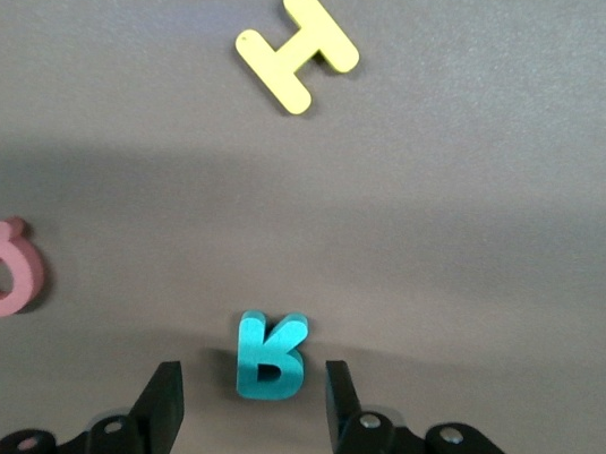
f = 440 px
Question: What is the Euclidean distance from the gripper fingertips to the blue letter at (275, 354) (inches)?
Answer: The blue letter at (275, 354) is 0.5 in away.

